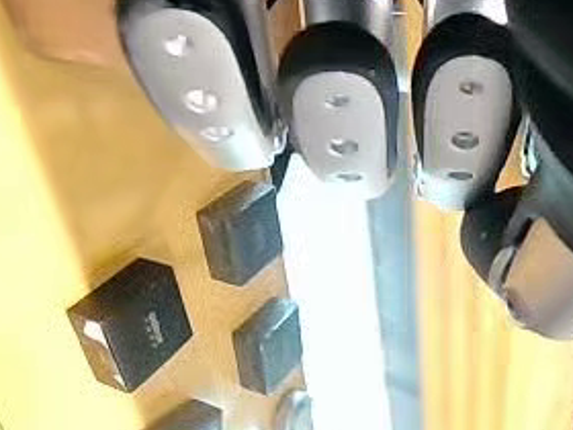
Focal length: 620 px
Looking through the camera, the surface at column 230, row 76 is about 10.9 centimetres away.
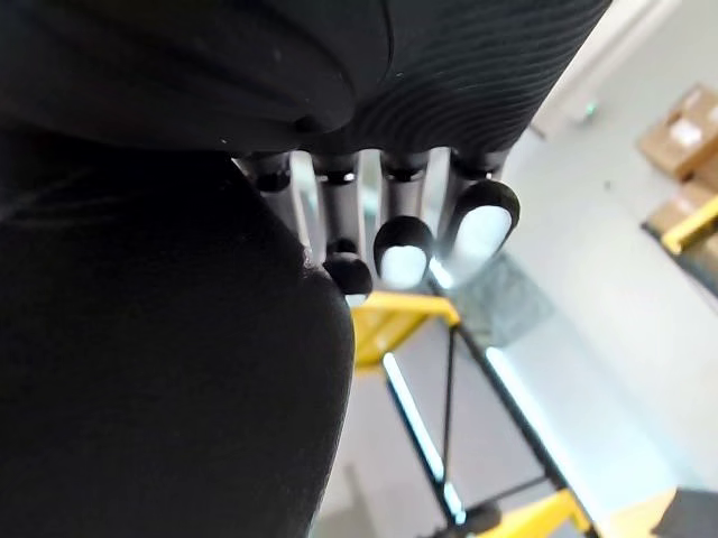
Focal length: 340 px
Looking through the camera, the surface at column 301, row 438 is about 8.2 centimetres away.
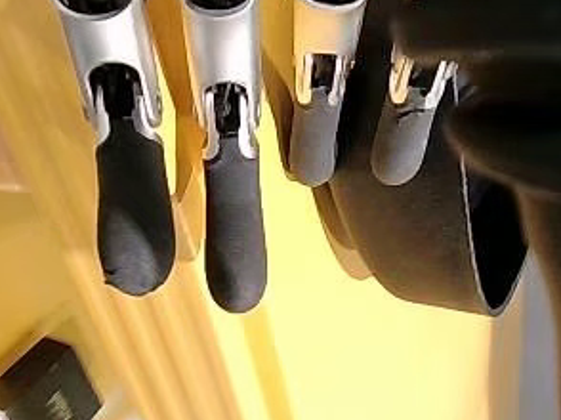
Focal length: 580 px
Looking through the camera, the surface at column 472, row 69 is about 6.5 centimetres away.
